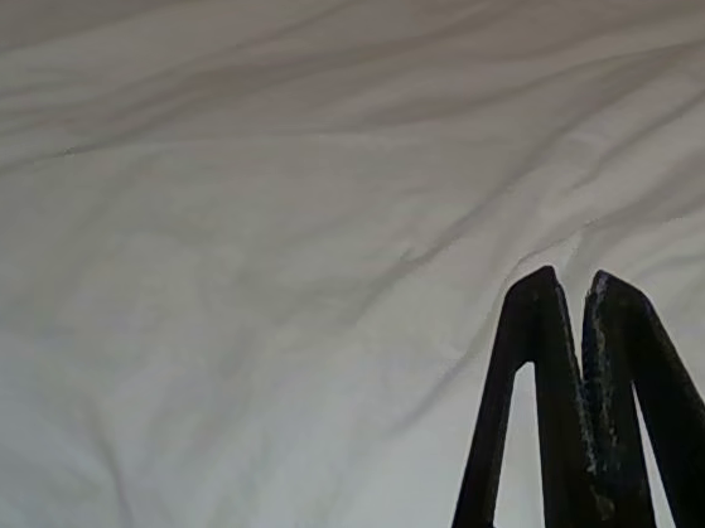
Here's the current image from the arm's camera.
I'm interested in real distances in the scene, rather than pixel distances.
Input: How far do you reckon pixel [260, 521] is from pixel [570, 131]?
Output: ~11.5 in
Input: How far do you reckon pixel [139, 425] is from pixel [348, 110]?
Output: ~8.9 in
Input: How far do you reckon pixel [225, 185] is from pixel [34, 25]?
Output: ~12.0 in
Input: depth from camera for pixel [34, 25]
Output: ~28.0 in
Input: Can you tell how far pixel [139, 425] is from the camera?
Output: ~17.1 in
Input: From the camera, how far is pixel [570, 131]?
Output: ~19.9 in
Input: Pixel [260, 521] or pixel [348, 110]: which one is farther away from the camera?
Output: pixel [348, 110]
